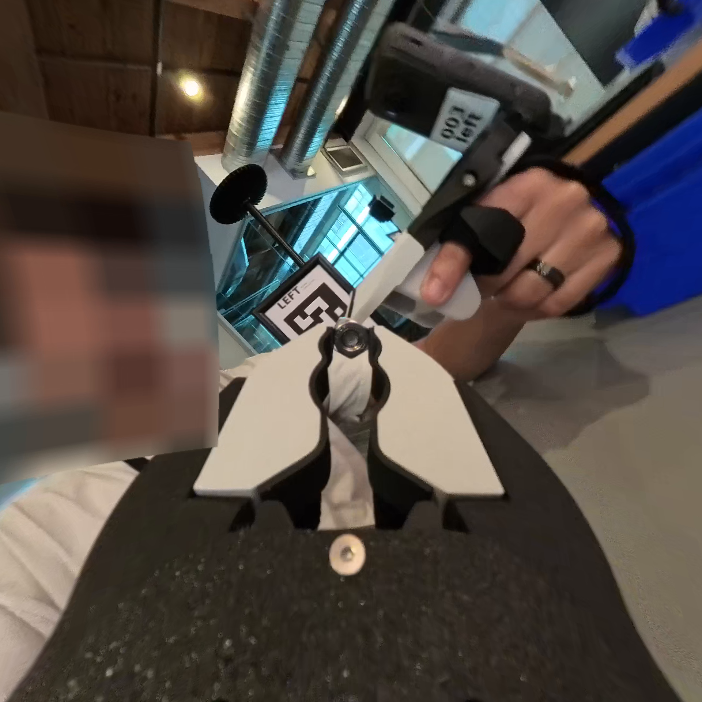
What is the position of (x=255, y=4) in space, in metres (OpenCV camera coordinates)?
(-0.726, -2.618, 2.228)

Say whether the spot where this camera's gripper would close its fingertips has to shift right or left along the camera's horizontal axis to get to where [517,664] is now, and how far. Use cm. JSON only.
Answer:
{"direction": "right", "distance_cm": 2.2}

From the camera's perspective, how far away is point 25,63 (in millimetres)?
1582

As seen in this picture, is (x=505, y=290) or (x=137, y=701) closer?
(x=137, y=701)

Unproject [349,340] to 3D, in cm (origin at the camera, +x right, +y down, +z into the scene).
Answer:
(-0.1, -0.5, 14.3)

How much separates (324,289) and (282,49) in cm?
267.7

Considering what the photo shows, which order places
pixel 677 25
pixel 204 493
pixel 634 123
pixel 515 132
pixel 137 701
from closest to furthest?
pixel 137 701 → pixel 204 493 → pixel 515 132 → pixel 634 123 → pixel 677 25

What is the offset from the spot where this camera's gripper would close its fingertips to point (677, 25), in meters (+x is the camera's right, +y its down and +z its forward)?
(1.036, -1.021, 0.790)

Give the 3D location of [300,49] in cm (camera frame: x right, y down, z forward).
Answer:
(-41.2, -245.5, 239.8)

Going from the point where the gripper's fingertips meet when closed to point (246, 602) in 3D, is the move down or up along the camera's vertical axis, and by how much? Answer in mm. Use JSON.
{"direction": "down", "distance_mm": 47}

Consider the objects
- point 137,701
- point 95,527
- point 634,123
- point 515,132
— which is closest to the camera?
point 137,701

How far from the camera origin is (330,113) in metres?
3.214

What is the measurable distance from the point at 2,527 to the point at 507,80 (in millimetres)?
566

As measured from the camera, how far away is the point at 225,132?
130.27 inches

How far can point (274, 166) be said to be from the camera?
11.541 ft

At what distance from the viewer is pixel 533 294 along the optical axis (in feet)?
0.560

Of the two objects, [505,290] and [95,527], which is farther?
[95,527]

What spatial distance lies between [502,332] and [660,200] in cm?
15.9

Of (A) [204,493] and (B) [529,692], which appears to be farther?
(A) [204,493]

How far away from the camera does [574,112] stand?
10.557 ft

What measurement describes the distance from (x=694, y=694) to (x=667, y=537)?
0.063m

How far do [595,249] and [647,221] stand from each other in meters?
0.149

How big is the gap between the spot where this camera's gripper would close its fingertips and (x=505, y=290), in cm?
10.4

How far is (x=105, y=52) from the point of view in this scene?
2011 millimetres

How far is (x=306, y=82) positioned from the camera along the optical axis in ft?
11.181

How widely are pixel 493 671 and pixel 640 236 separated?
1.129 ft

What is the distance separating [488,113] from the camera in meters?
0.179
